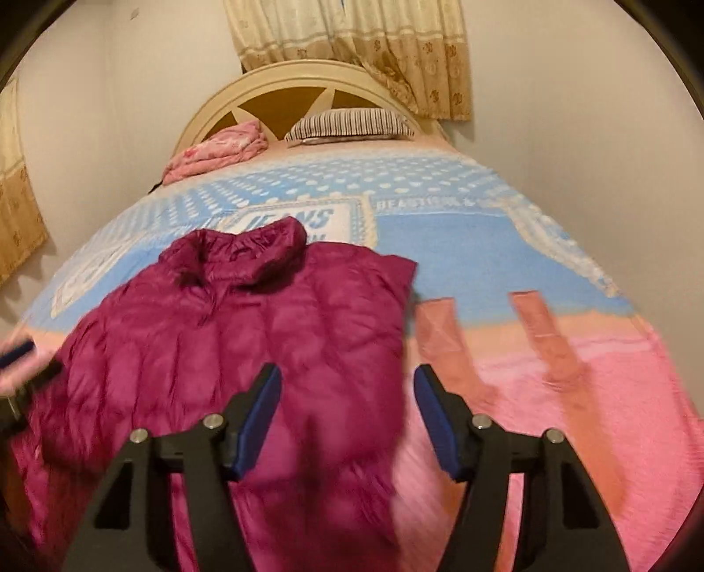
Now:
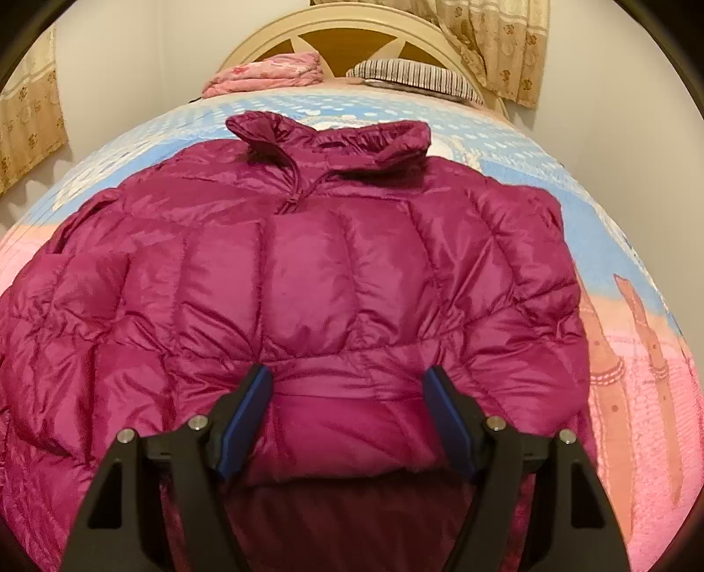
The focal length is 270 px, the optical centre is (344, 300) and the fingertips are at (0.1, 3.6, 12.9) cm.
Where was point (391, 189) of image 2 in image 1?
[270, 292]
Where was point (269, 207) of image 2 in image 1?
[192, 322]
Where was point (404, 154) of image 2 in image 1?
[268, 266]
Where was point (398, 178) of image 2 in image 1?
[279, 278]
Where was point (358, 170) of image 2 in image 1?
[243, 284]
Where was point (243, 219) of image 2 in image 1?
[174, 337]
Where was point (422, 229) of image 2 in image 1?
[270, 326]
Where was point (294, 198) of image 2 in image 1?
[208, 313]
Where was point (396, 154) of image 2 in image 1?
[261, 268]
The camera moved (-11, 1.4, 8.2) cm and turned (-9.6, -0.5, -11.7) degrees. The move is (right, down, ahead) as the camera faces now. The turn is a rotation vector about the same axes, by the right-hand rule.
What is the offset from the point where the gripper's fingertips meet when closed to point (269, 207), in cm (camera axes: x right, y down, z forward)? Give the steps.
Match in image 1: (192, 322)
Lens distortion: too large to triangulate
Estimated depth: about 17.9 cm
Right of the camera: about -5.4 cm
Down from the camera: about -6.7 cm
From the fingertips = (right, down, depth) - fingertips = (-5.4, -6.7, 17.9) - (0.1, 3.6, 12.9) = (-5.5, -10.3, 5.0) cm
Between the fingers? no
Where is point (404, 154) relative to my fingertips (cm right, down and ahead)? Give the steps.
Match in image 1: (268, 266)
Lens distortion: too large to triangulate
Estimated depth: about 17.8 cm
Right of the camera: about 4.5 cm
Down from the camera: about -11.0 cm
From the fingertips = (right, down, depth) - fingertips = (4.5, -11.0, 17.8) - (0.1, 3.6, 12.9) = (4.4, -14.6, 4.9) cm
Between the fingers? no
